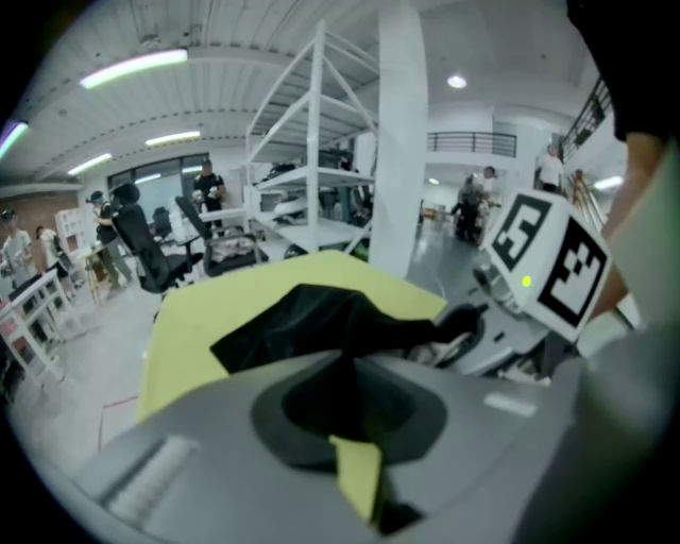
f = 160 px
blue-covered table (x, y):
Blue-covered table not found.
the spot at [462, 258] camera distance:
1.8 meters.
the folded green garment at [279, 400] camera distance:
Not in this picture.
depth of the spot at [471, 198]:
2.4 meters.
